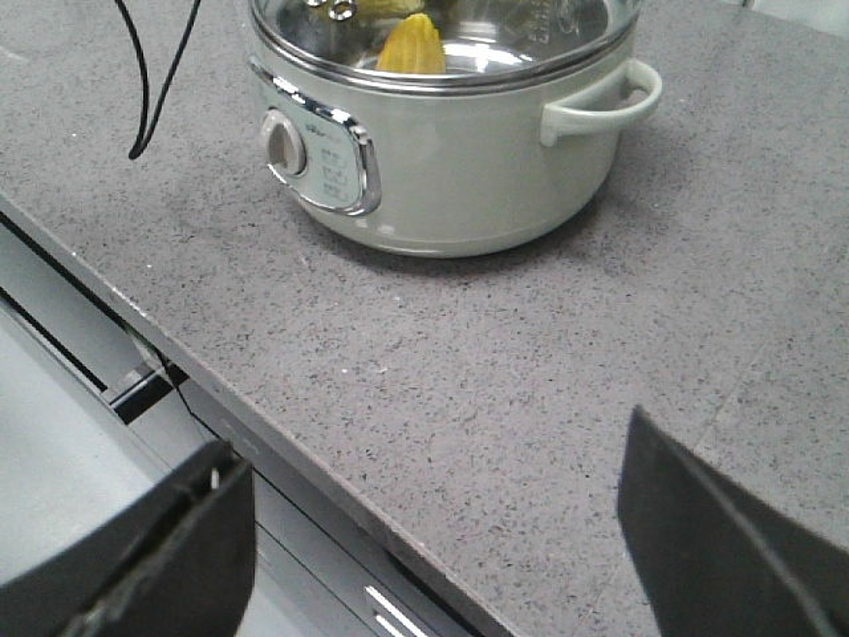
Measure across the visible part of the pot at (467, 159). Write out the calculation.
Real span ≈ 19.9 cm
Edges: (260, 128), (622, 128)
Span in the image = 622 - 260 = 362 px
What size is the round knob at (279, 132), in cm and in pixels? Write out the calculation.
Real span ≈ 4.0 cm
Edges: (272, 108), (293, 175)
Span in the image = √((293 - 272)² + (175 - 108)²) = 70 px
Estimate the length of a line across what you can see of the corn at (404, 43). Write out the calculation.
Real span ≈ 3.8 cm
Edges: (385, 43), (441, 43)
Span in the image = 441 - 385 = 56 px
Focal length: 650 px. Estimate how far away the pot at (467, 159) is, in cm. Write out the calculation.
Depth = focal length · real span / span in the image = 650 · 19.9 / 362 = 35.7 cm
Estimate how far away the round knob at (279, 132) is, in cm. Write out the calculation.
Depth = focal length · real span / span in the image = 650 · 4.0 / 70 = 37.1 cm
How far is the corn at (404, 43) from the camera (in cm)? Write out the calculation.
Depth = focal length · real span / span in the image = 650 · 3.8 / 56 = 44.1 cm
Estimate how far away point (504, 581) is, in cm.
30.1
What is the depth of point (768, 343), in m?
0.389
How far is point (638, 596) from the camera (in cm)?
29.6
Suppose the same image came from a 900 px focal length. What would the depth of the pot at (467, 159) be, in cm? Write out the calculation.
Depth = focal length · real span / span in the image = 900 · 19.9 / 362 = 49.5 cm
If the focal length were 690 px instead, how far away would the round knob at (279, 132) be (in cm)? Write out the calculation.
Depth = focal length · real span / span in the image = 690 · 4.0 / 70 = 39.4 cm
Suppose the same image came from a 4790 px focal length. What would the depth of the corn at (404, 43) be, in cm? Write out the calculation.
Depth = focal length · real span / span in the image = 4790 · 3.8 / 56 = 325.0 cm
